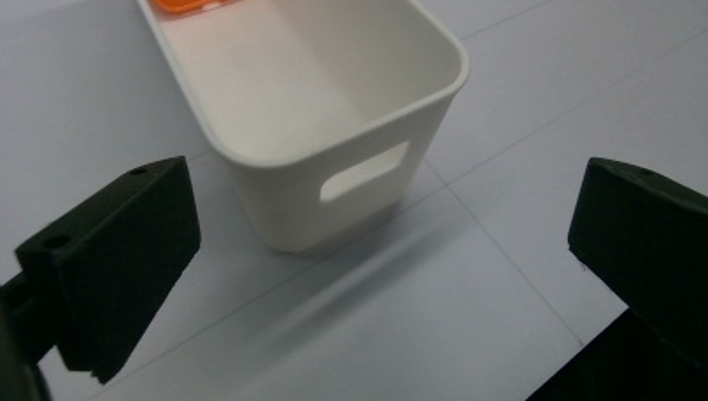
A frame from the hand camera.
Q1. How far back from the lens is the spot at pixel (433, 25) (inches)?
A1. about 5.8in

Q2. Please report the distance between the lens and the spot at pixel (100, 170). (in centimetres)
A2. about 21.5cm

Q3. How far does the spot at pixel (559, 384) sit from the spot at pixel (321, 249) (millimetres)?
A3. about 132mm

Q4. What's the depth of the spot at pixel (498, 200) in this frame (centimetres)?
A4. about 22.1cm

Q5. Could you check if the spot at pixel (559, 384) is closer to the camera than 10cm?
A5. nope

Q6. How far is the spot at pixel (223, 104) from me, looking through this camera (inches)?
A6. about 9.5in

